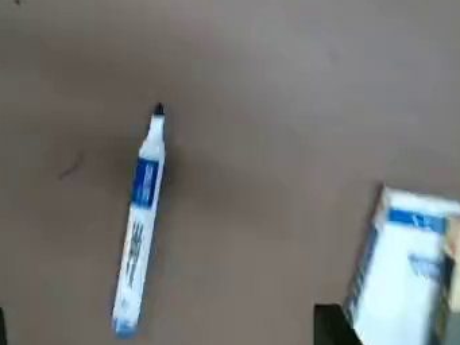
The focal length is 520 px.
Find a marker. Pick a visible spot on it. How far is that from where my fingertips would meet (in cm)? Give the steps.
Where the fingertips would meet: pixel (164, 309), depth: about 15.6 cm
Marker: pixel (140, 229), depth: about 29.5 cm
Ahead = object depth - fingertip depth = 29.5 - 15.6 = 13.9 cm
Right of the fingertips: about -2.1 cm
Down from the fingertips: about 0.4 cm
Straight-line distance = sqrt(ahead^2 + right^2 + down^2) = sqrt(13.9^2 + (-2.1)^2 + 0.4^2) = 14.1 cm
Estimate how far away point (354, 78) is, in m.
0.290
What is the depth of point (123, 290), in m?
0.300
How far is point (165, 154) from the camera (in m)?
0.295
